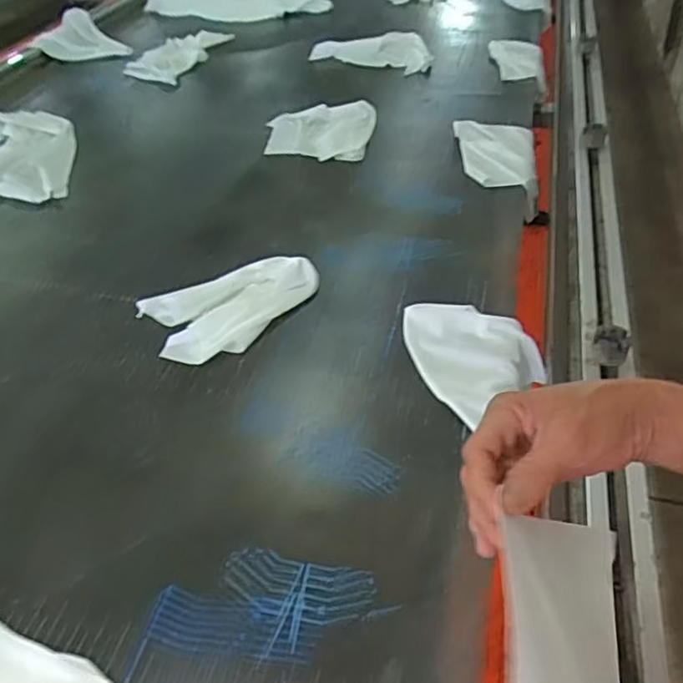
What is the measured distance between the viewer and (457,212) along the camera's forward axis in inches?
37.35

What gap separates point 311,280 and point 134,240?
0.280 meters

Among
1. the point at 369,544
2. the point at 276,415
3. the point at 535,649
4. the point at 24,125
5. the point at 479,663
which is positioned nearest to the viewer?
the point at 535,649

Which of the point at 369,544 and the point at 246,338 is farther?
the point at 246,338

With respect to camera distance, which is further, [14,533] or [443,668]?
[14,533]

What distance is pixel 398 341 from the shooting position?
2.321 feet

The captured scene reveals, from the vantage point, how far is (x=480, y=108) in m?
1.234

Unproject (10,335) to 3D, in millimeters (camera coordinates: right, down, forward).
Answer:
(-393, -7, 729)

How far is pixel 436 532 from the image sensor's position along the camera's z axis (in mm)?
538

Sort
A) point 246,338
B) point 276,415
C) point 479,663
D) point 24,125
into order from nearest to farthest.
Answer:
point 479,663 → point 276,415 → point 246,338 → point 24,125

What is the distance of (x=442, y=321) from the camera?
2.347 feet

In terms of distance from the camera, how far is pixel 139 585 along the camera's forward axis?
0.515 meters

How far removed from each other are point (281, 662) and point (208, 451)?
216mm

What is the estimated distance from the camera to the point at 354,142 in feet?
3.485

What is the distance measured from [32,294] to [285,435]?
417 mm

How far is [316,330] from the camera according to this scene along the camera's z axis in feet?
2.400

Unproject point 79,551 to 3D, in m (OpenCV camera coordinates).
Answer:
(-0.227, 0.182, 0.533)

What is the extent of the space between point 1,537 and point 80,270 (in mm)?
414

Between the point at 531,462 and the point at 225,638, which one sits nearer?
the point at 531,462

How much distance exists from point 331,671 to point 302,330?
1.240 feet

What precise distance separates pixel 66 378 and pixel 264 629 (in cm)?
35.3

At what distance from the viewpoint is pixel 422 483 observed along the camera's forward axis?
1.895 ft

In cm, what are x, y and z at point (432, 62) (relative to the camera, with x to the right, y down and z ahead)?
(21.1, -64.6, 142.0)
